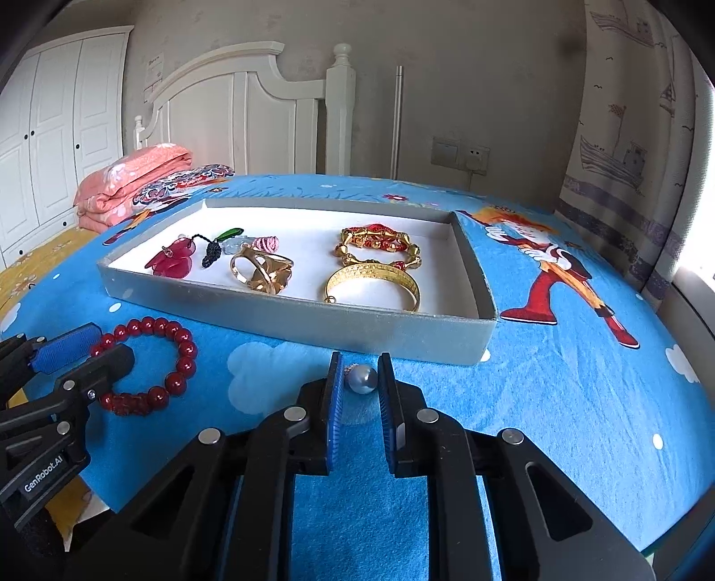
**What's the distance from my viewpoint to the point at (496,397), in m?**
Roughly 0.120 m

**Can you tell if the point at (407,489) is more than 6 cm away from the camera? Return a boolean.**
True

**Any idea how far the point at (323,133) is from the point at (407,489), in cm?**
Roughly 96.5 cm

